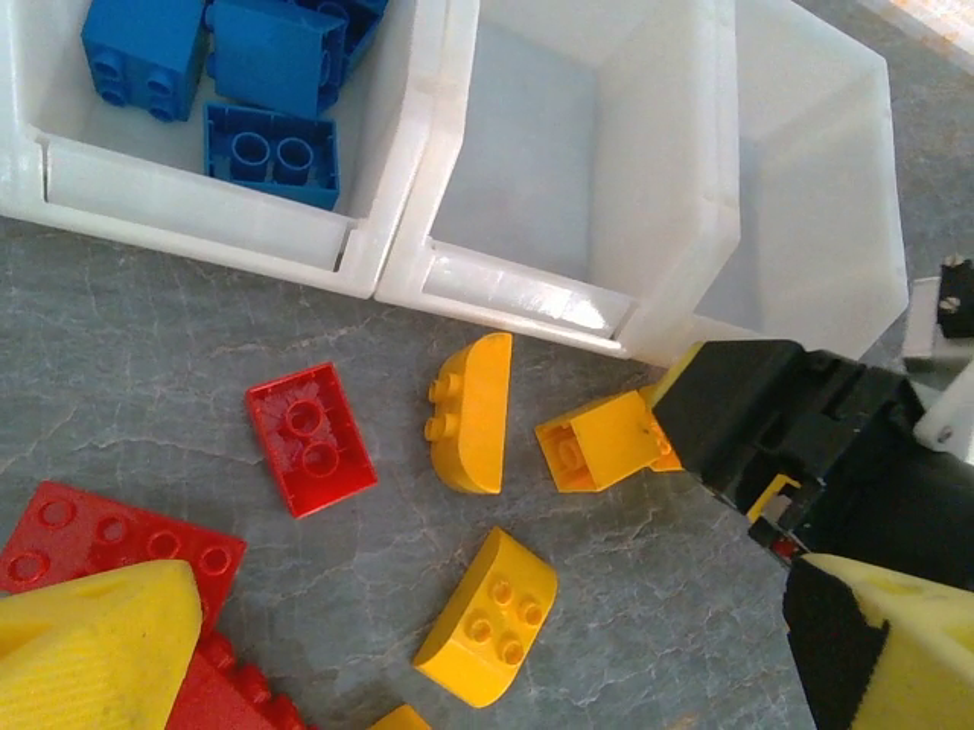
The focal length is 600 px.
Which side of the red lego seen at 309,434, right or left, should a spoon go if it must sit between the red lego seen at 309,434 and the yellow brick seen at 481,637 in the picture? Right.
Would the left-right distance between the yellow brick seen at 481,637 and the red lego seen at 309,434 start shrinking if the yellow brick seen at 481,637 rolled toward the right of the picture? No.
